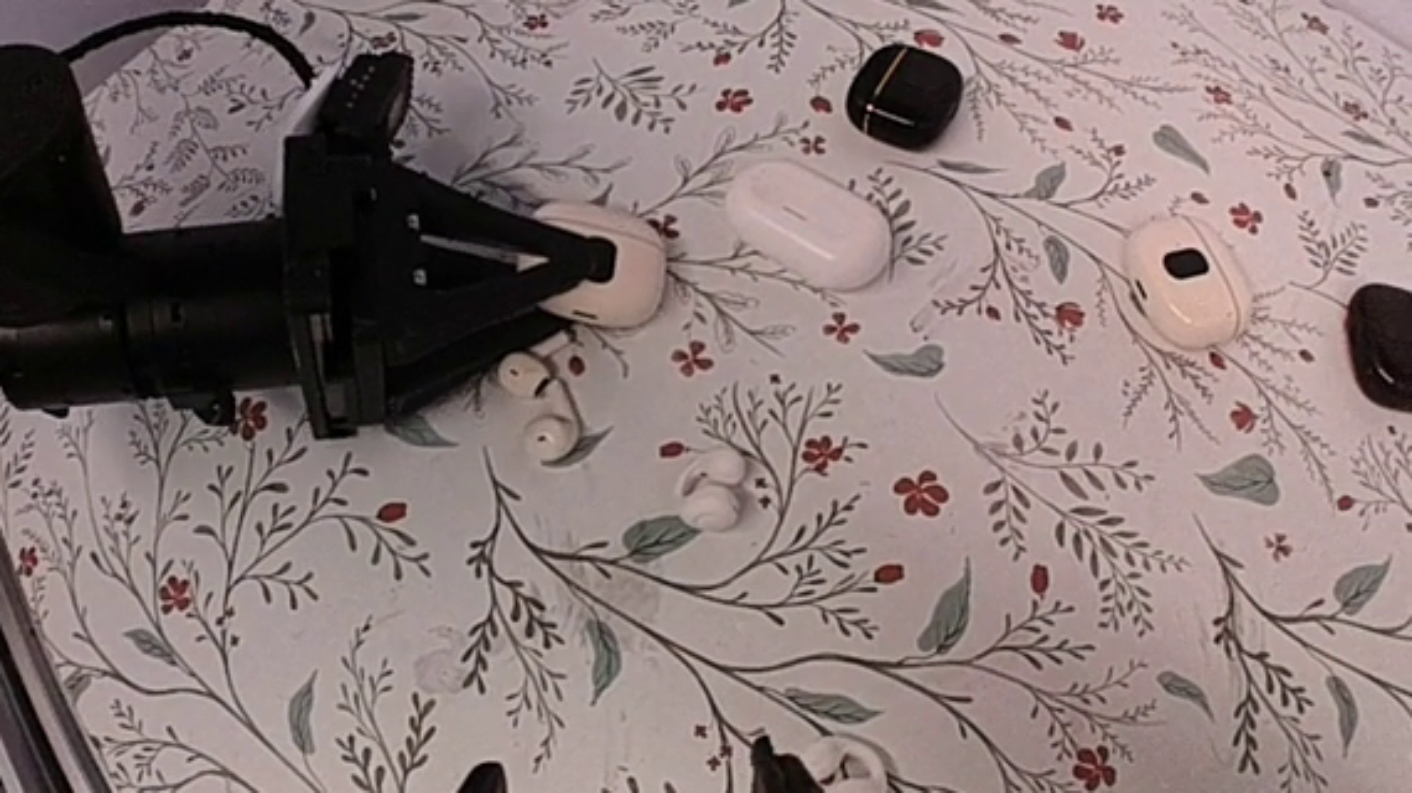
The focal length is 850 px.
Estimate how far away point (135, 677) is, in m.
0.267
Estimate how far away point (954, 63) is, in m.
0.359
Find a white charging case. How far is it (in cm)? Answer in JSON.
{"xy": [793, 216], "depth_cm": 29.7}
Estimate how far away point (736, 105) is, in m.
0.364
